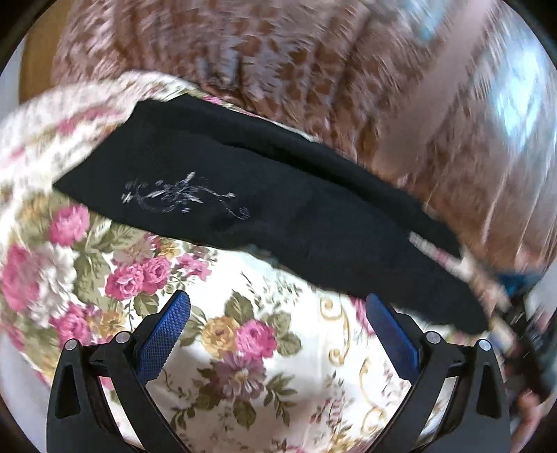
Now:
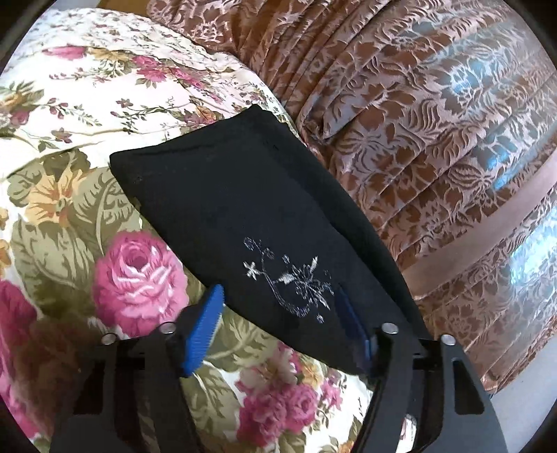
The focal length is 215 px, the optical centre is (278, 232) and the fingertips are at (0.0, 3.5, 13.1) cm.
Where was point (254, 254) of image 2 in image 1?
[131, 189]
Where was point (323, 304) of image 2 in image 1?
[192, 200]
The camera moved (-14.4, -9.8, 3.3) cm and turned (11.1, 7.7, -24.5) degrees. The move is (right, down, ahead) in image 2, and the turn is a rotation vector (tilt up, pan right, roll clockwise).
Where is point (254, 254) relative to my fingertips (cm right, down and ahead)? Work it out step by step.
Match in image 1: (131, 189)
Lens distortion: too large to triangulate
Depth by eye ≈ 15.2 cm
Right of the camera = (x - centre x) * depth / focal length = (254 - 278) * 15.2 / 215 = -1.7 cm
Down from the camera = (y - centre y) * depth / focal length = (254 - 232) * 15.2 / 215 = 1.6 cm
Offset = (right, down, depth) - fingertips = (-1.7, 1.6, 15.2) - (0.0, 3.5, 13.1) = (-1.7, -1.9, 2.1) cm
Would closing now pinch that exact spot? no
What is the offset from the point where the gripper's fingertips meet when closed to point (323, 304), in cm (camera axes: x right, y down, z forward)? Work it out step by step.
Match in image 1: (192, 200)
Lens distortion: small
With the camera's turn undone = (192, 200) rotated by (-11.1, -7.7, 24.5) degrees = (174, 200)
Disparity in x = 174 - 323 = -149 px
Pixels from centre = 174 - 278 = -104 px
Depth = (focal length * move right - pixels from centre * move ahead) / disparity = (215 * (-14.4) - (-104) * 3.3) / (-149) = (-3096 - (-343.2)) / (-149) = -2752.8 / (-149) = 18.5 cm
Right of the camera ≈ 4.1 cm
Down from the camera ≈ 6.6 cm
Offset = (right, down, depth) - fingertips = (4.1, 6.6, 18.5) - (0.0, 3.5, 13.1) = (4.1, 3.1, 5.4) cm
Would closing now pinch that exact spot? no
